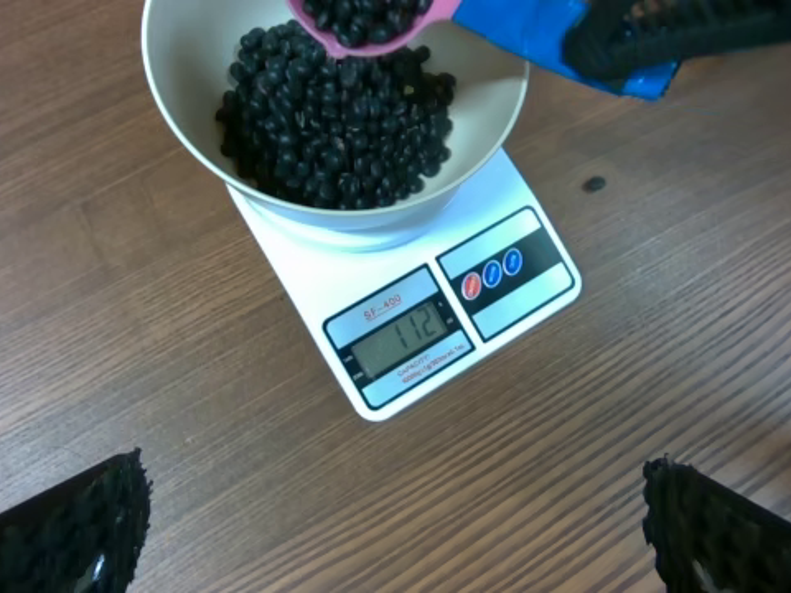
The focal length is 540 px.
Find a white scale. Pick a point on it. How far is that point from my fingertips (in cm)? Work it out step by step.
Where the fingertips would meet: at (403, 486), depth: about 9.5 cm
White scale: at (416, 305), depth: about 29.5 cm
Ahead = object depth - fingertip depth = 29.5 - 9.5 = 20.0 cm
Right of the fingertips: about 0.5 cm
Down from the fingertips: about -2.9 cm
Total distance = sqrt(ahead^2 + right^2 + down^2) = sqrt(20.0^2 + 0.5^2 + (-2.9)^2) = 20.2 cm
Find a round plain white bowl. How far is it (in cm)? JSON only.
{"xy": [193, 27], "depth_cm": 25.2}
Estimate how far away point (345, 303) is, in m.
0.29
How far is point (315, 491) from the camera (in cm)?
28.9
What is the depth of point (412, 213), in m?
0.24
